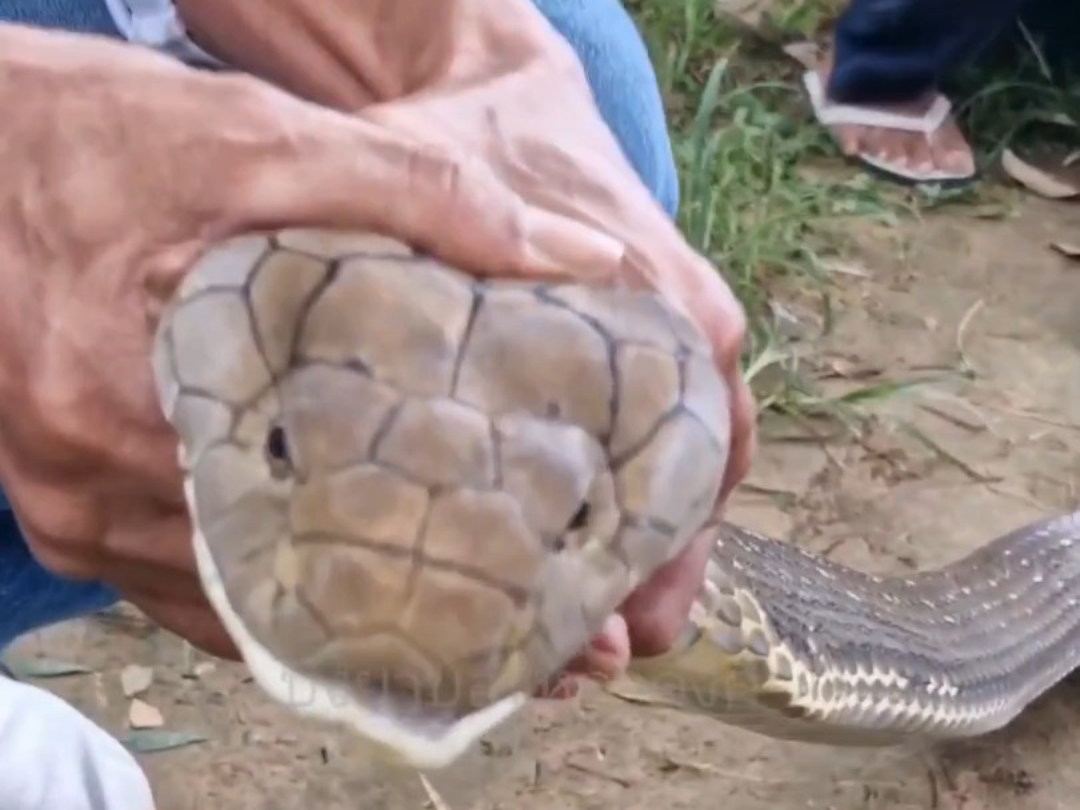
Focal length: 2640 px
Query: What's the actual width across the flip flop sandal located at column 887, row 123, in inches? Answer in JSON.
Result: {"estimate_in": 4.2}
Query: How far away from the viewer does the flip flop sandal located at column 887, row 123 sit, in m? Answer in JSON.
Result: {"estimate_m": 2.810}
